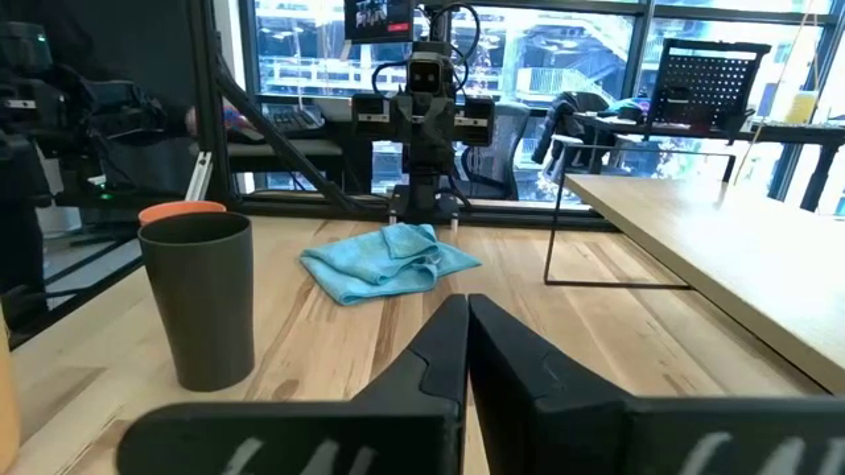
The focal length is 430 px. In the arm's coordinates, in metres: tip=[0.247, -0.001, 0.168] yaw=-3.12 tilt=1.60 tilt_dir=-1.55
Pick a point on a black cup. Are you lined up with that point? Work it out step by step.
Black cup: pixel (200, 297)
Going straight down, the gripper lands: below the picture
Gap right in the picture ≈ -0.172 m
Gap up in the picture ≈ 0.181 m
Picture right, in the arm's axes = (cos(yaw), sin(yaw)) = (cos(-3.12), sin(-3.12)) = (-1.000, -0.022)
Picture up, in the arm's axes = (-sin(yaw), cos(yaw)) = (0.022, -1.000)
Move = gap right × picture right + gap up × picture up = -0.172 × (-1.000, -0.022) + 0.181 × (0.022, -1.000) = (0.176, -0.177) m
Goal = tip + move = (0.247, -0.001) + (0.176, -0.177) = (0.423, -0.178) m
Distance to move = √(0.176² + (-0.177)²) = 0.250 m
Lined up (within 0.02 m)? 0.250 ≥ 0.02, so no
